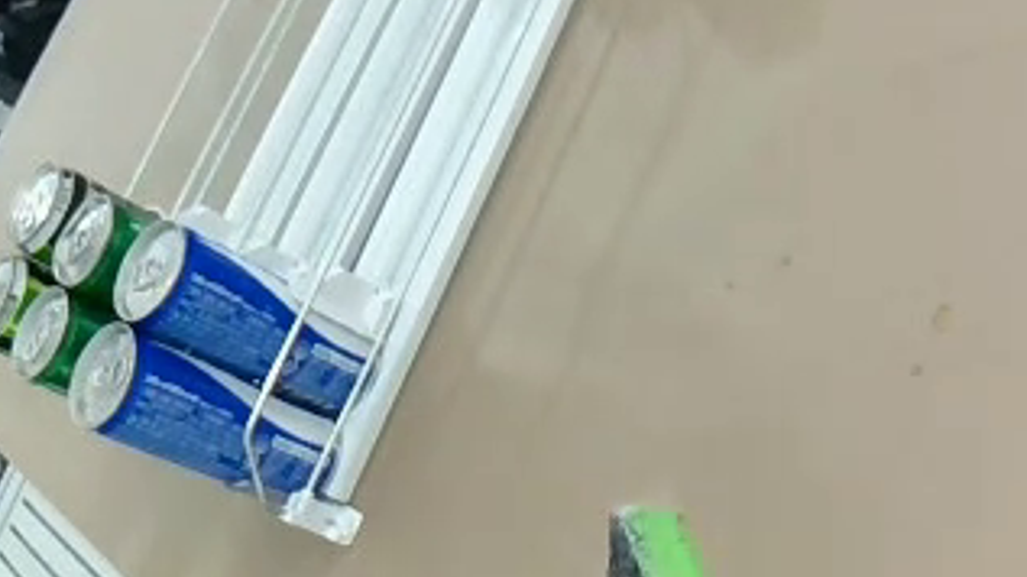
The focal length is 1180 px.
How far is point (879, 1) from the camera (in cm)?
48.5
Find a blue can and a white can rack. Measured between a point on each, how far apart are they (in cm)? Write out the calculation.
Blue can: pixel (196, 299), depth ≈ 52.9 cm
White can rack: pixel (390, 17), depth ≈ 73.5 cm
Difference across the image ≈ 19.2 cm
Depth difference = 73.5 - 52.9 = 20.6 cm
Total distance = √(difference across the image² + depth difference²) = √(19.2² + 20.6²) = 28.2 cm
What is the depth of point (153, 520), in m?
0.70
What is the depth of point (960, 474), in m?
0.38
